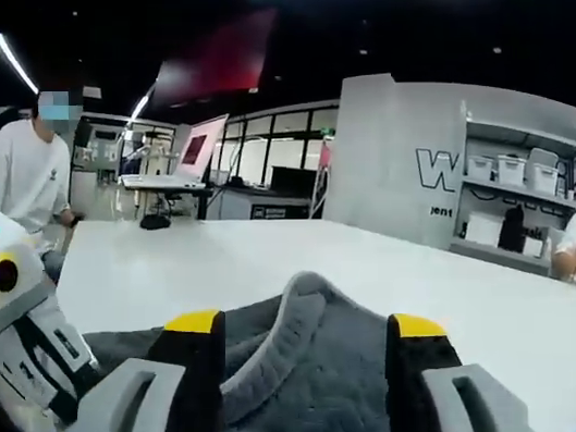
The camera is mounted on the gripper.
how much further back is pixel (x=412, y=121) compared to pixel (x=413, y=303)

Approximately 2.03 m

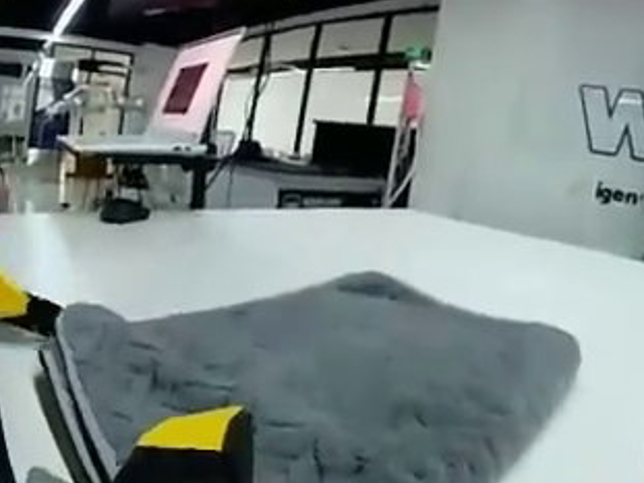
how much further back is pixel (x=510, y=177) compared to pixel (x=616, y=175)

Approximately 0.38 m

